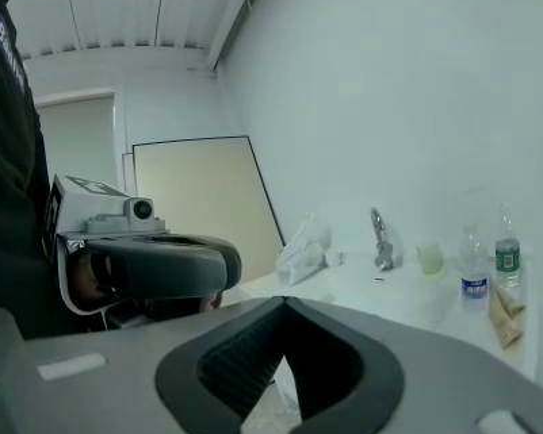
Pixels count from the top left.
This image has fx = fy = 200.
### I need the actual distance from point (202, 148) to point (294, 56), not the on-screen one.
My estimate is 36.8 inches.

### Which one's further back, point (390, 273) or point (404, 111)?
Point (390, 273) is deeper.

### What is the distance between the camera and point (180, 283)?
3.8 inches or so.

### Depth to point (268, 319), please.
3.6 inches, roughly.

